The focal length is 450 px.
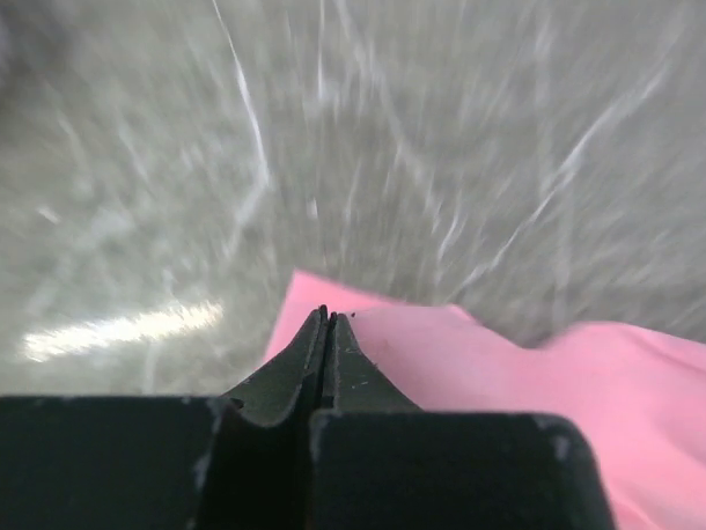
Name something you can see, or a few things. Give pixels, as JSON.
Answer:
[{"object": "pink fabric", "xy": [502, 381]}]

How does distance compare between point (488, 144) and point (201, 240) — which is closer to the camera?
point (201, 240)

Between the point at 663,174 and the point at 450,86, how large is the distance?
214 mm

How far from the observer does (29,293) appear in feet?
0.939

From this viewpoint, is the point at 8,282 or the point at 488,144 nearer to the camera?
the point at 8,282

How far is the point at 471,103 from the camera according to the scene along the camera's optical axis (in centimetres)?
38.0

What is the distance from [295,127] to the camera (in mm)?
344

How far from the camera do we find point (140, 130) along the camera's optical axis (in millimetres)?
319

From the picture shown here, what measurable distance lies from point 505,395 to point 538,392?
3.1 centimetres

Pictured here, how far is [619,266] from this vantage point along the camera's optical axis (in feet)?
1.255

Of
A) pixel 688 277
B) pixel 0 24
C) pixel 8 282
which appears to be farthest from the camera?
pixel 688 277

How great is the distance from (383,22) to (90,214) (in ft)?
0.896

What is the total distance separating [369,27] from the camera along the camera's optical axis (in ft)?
1.223

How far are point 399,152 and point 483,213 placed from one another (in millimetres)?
83

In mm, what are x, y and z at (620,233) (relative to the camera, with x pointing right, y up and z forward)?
(231, 27, 389)

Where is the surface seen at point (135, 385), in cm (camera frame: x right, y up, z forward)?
(-14.1, -7.8, 29.0)

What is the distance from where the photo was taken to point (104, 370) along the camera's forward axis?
288 mm

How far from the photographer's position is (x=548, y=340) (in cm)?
35.7
